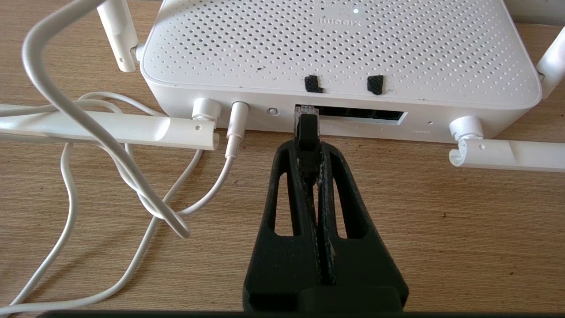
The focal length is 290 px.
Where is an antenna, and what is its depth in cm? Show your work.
Pixel: (114, 13)
Opposite edges: (108, 39), (135, 30)
Span in the image = √((135 − 108)² + (39 − 30)²) = 28 px
Actual span ≈ 1.5 cm
Depth = focal length × actual span / span in the image = 290 × 1.5 / 28 = 15.5 cm
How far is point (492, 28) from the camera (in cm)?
16.5
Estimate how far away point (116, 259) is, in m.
0.15
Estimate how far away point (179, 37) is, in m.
0.16
